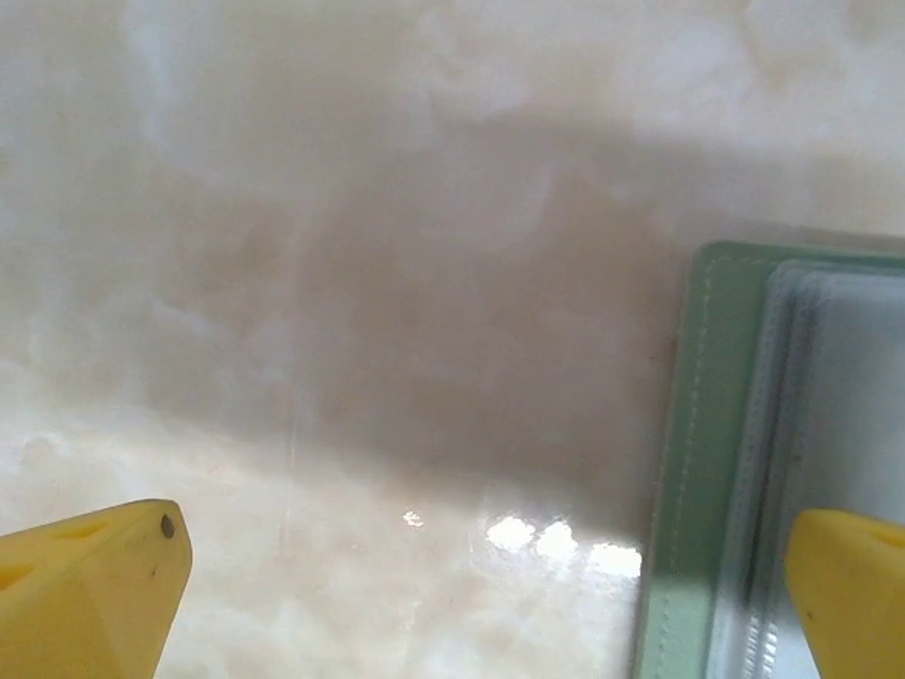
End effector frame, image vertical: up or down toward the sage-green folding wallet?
up
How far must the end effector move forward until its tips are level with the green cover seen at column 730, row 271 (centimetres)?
3.7
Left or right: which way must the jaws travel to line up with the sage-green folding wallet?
right
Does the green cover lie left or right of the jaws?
right
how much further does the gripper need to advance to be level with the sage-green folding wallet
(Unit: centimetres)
2.4
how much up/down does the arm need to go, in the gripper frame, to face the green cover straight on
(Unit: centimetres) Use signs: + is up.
2.9
